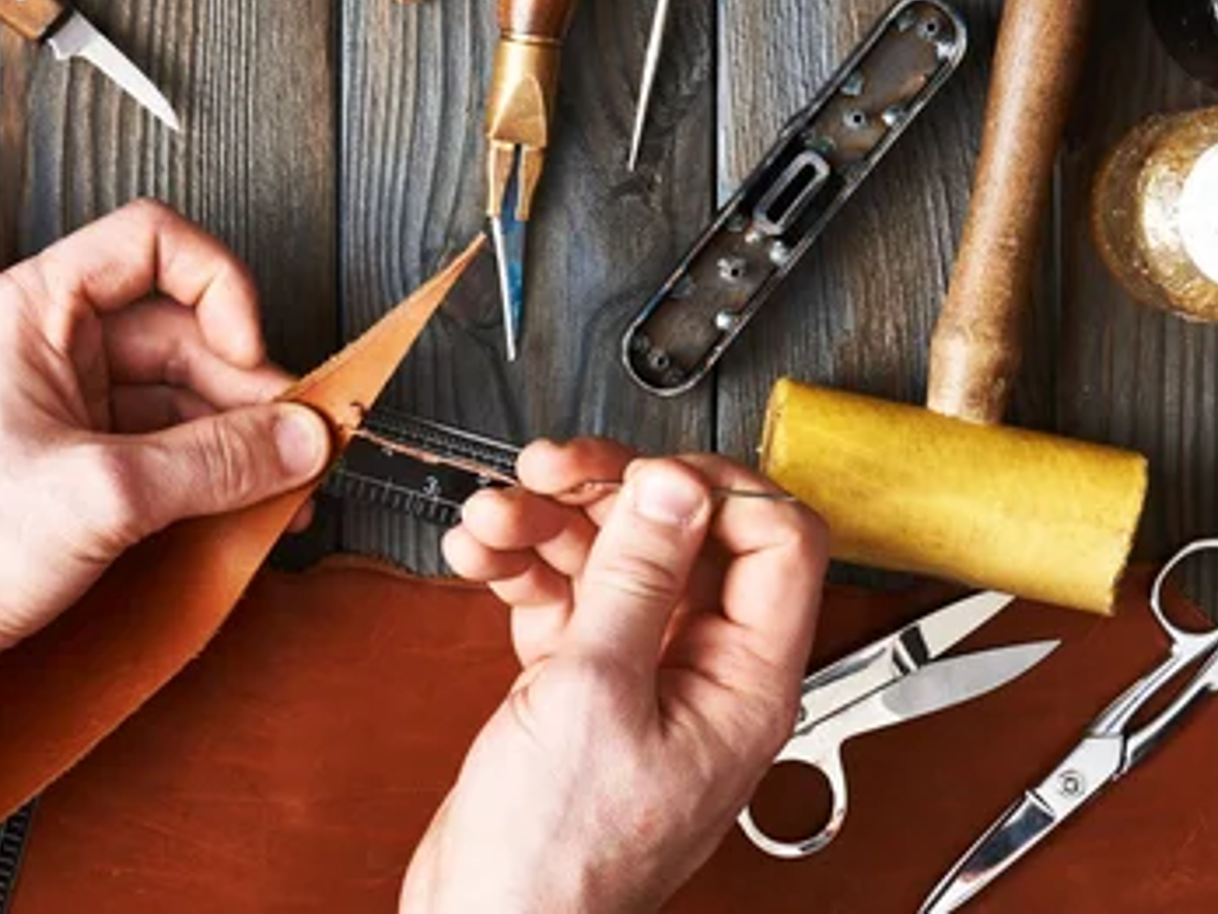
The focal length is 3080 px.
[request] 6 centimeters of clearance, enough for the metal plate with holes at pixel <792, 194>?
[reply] yes
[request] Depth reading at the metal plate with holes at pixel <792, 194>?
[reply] Looks like 80.9 centimeters.
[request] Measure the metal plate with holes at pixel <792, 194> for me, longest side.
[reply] Roughly 12.9 centimeters.
